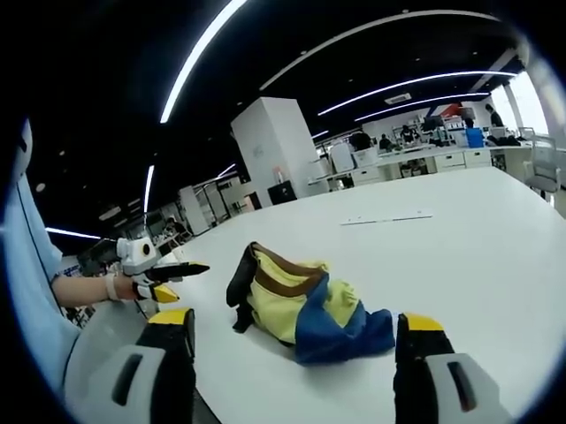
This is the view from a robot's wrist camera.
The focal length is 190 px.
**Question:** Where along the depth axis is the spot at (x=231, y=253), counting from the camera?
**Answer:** about 73.4 centimetres

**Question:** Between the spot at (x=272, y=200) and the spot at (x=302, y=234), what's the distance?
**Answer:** about 250.4 centimetres

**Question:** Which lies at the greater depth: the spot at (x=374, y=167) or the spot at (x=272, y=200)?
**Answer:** the spot at (x=272, y=200)

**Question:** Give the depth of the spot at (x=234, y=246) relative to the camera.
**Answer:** about 81.2 centimetres

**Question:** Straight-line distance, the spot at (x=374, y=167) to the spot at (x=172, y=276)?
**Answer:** about 239.2 centimetres

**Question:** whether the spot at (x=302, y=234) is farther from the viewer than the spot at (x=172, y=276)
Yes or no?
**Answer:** yes

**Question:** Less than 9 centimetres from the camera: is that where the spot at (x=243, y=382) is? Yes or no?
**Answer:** no

